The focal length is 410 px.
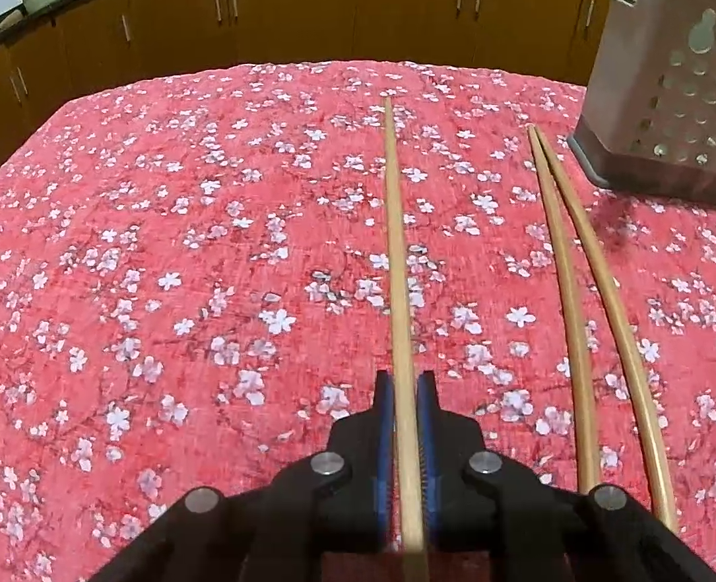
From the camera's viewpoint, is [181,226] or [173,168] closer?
[181,226]

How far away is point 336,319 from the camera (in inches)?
5.78

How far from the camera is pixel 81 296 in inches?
6.26

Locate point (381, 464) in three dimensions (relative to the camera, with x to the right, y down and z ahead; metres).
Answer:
(0.004, 0.035, 0.077)

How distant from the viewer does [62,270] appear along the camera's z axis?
6.70 inches

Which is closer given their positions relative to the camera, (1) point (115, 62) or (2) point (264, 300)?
(2) point (264, 300)

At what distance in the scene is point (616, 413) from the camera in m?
0.12

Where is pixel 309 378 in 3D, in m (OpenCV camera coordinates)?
(-0.017, 0.029, 0.133)

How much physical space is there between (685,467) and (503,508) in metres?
0.10

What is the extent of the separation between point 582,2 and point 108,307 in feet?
4.68

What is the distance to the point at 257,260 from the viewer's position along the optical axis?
0.17 meters

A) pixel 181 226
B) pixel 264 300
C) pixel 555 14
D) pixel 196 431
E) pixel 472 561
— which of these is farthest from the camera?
pixel 555 14

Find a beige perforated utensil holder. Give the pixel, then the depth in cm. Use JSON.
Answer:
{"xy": [697, 80], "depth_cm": 12.8}

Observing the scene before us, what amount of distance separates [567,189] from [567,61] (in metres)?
1.29

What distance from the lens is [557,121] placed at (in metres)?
0.24

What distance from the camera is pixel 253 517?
6.4cm

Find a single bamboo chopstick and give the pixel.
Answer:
(396, 251)

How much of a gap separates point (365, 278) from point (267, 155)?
0.11 meters

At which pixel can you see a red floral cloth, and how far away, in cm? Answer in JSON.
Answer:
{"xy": [175, 286], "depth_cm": 16.0}

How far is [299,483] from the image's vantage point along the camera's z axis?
0.231 feet
